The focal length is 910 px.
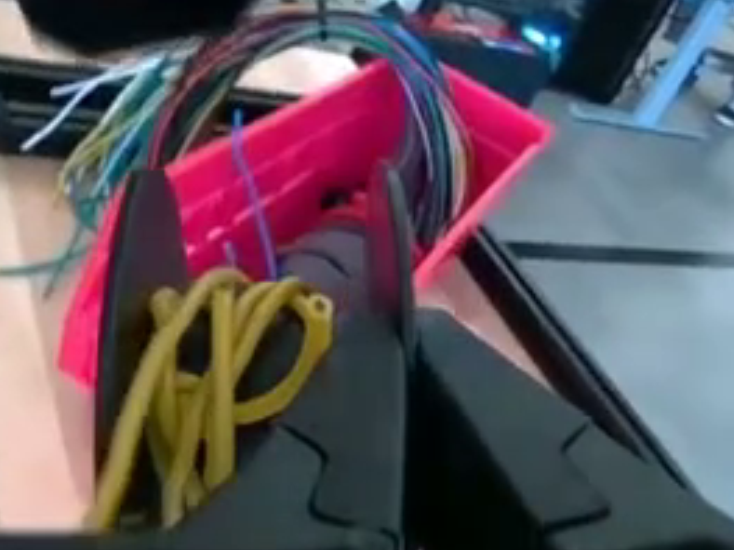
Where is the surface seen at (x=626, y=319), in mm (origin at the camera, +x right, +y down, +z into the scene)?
(670, 111, 2397)

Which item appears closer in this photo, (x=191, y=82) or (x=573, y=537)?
(x=573, y=537)

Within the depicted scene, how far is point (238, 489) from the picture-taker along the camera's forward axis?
0.208 ft

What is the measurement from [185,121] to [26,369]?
17.2 cm

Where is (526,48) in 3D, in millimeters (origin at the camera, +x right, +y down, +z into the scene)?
(452, -653, 2566)

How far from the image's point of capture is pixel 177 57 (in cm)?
51.0

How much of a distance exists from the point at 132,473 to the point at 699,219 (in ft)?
10.450

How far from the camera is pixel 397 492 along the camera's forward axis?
66 millimetres

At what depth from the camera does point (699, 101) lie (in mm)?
3848

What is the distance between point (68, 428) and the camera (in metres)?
0.367

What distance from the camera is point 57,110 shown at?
1.683 feet

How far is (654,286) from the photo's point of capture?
8.523 feet

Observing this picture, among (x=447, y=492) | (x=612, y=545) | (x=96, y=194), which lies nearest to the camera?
(x=612, y=545)

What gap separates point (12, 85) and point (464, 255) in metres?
0.301

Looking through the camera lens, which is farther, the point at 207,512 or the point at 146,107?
the point at 146,107

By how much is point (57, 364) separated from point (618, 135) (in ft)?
10.654

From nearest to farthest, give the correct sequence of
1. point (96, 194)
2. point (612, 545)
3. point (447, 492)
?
point (612, 545) < point (447, 492) < point (96, 194)

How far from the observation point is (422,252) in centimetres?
47.9

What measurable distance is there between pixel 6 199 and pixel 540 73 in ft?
7.655

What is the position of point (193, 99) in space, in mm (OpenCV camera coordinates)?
(-99, -100, 497)

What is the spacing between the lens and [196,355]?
11.8cm

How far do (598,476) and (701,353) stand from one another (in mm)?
2506

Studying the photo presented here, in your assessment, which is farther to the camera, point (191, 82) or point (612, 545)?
point (191, 82)
